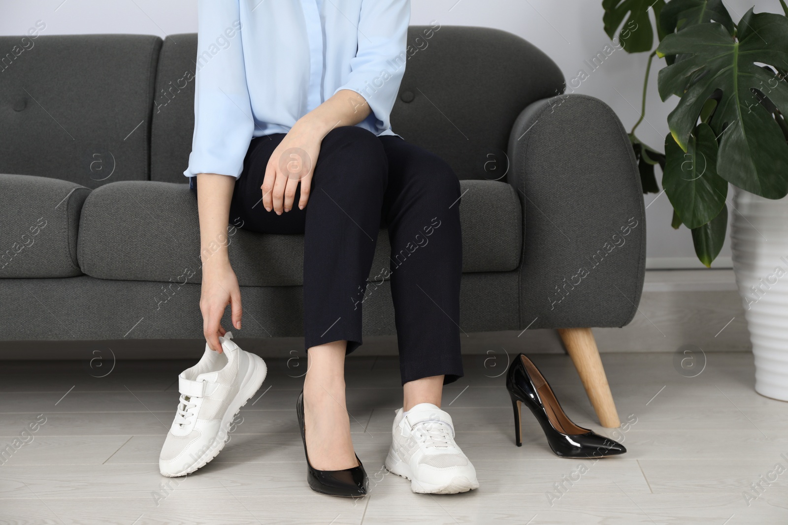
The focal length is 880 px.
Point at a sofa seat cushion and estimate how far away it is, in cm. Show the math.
Pixel: (258, 259)
Edges: (81, 240), (519, 233)
Size in the image = sqrt((519 - 81)**2 + (240 - 233)**2) = 438 px
Physical size ~ 73.0 cm
Distance from the camera = focal length * physical size / size in the image = 880 * 73.0 / 438 = 146.7 cm
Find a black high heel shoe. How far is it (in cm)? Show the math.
Pixel: (551, 415)
Edges: (508, 372), (604, 456)
Size in the image = sqrt((604 - 508)**2 + (456 - 372)**2) = 128 px
Physical size ~ 19.5 cm
Distance from the camera = focal length * physical size / size in the image = 880 * 19.5 / 128 = 134.1 cm
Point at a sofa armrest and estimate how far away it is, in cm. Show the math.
Pixel: (577, 216)
Edges: (567, 96), (586, 326)
Size in the image = sqrt((586 - 567)**2 + (326 - 96)**2) = 231 px
Physical size ~ 38.8 cm
Distance from the camera = focal length * physical size / size in the image = 880 * 38.8 / 231 = 147.8 cm
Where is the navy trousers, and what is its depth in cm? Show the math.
Pixel: (350, 239)
Edges: (282, 133), (462, 374)
Size in the image = sqrt((462 - 282)**2 + (374 - 133)**2) = 301 px
Physical size ~ 42.8 cm
Distance from the camera = focal length * physical size / size in the image = 880 * 42.8 / 301 = 125.1 cm
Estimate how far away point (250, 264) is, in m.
1.450
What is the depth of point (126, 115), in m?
1.978
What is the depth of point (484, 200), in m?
1.466
